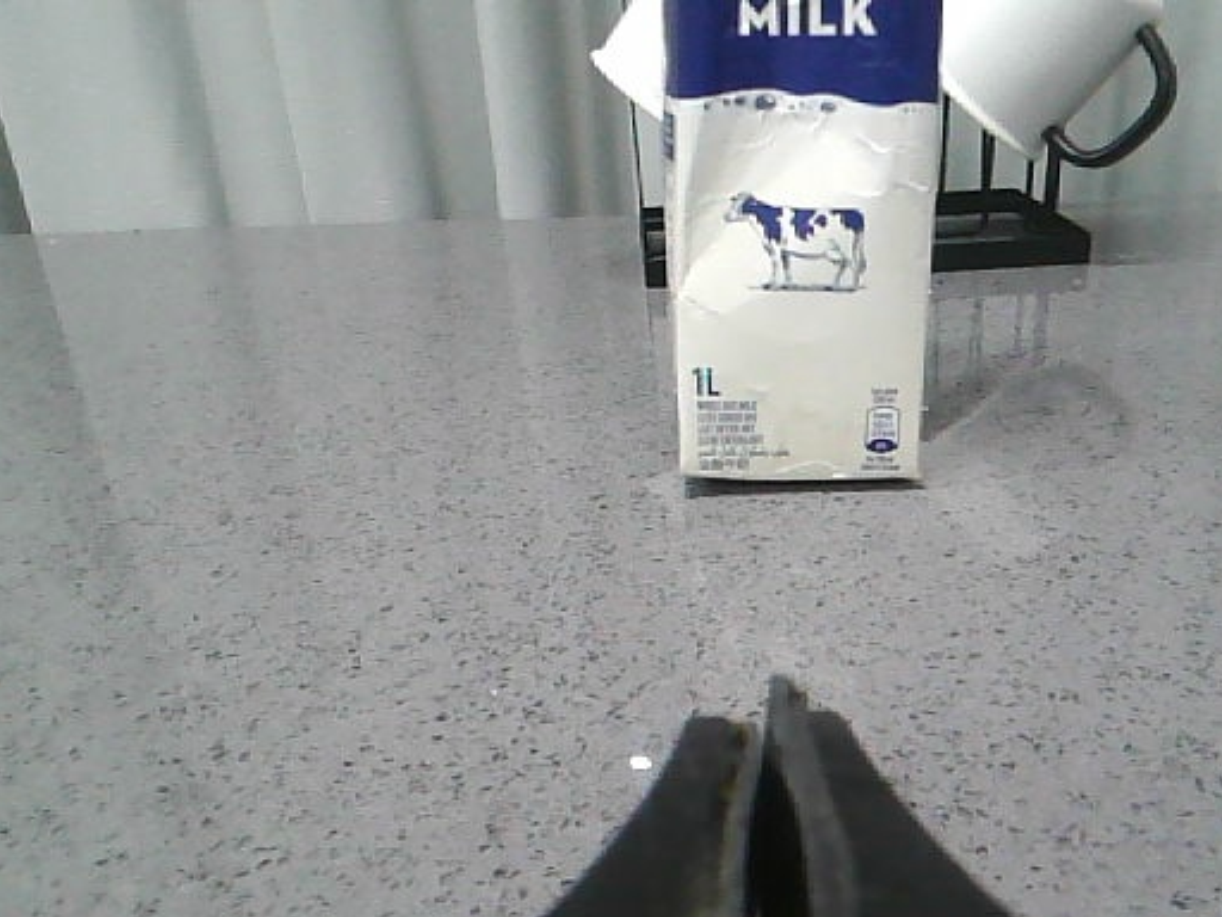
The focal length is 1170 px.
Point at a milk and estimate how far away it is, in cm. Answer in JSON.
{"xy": [800, 125], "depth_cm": 31.5}
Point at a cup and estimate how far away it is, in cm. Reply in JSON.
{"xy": [1025, 60], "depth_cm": 53.4}
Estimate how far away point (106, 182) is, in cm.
72.2
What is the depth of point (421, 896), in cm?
21.2
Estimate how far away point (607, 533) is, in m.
0.342
